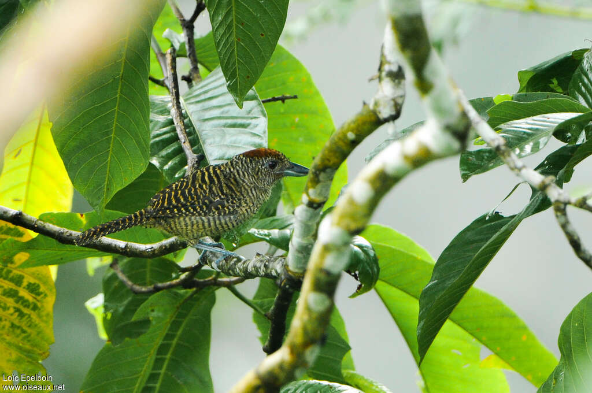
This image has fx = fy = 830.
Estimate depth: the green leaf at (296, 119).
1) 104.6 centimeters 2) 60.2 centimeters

2) 60.2 centimeters

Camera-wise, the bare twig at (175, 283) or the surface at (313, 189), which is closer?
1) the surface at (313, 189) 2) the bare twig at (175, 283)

1) the surface at (313, 189)

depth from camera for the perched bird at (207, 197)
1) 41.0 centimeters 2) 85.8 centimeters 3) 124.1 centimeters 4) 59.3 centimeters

4) 59.3 centimeters

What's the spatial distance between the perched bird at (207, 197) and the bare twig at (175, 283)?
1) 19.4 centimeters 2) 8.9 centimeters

2) 8.9 centimeters

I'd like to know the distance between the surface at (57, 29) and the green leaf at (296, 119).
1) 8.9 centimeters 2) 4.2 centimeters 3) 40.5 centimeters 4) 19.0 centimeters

4) 19.0 centimeters

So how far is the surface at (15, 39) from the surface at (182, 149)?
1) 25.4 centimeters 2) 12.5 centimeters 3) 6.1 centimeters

2) 12.5 centimeters

